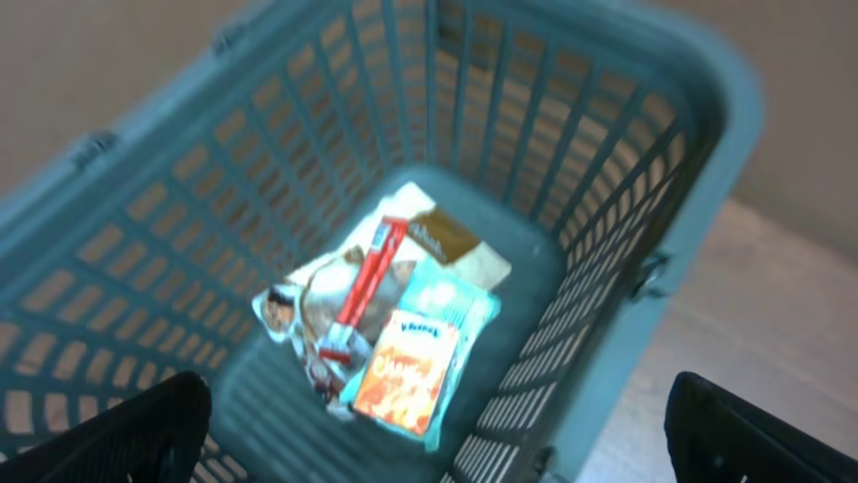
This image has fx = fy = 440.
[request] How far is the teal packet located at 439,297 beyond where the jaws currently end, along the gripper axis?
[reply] That'd be 213 millimeters.
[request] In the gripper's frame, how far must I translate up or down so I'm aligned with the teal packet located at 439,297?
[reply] It's 113 millimeters down in the gripper's frame.
